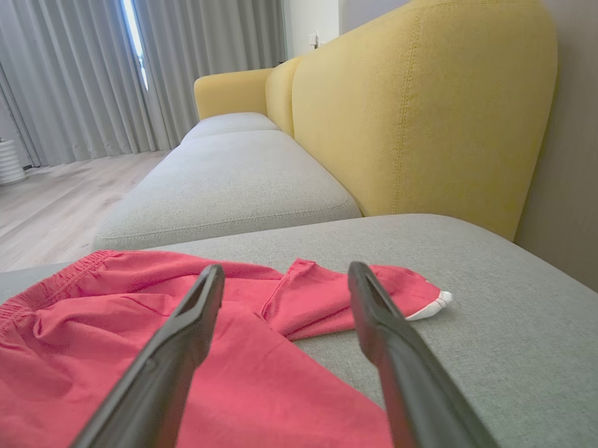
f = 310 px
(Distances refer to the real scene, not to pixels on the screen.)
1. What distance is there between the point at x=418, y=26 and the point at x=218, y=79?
Approximately 239 centimetres
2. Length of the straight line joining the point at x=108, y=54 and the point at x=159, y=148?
Approximately 98 centimetres
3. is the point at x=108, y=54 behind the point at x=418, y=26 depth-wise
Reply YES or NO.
YES
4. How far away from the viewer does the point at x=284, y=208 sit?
Approximately 61 centimetres
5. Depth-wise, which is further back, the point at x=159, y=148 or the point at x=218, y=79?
The point at x=159, y=148
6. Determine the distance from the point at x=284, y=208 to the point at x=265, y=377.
Approximately 45 centimetres
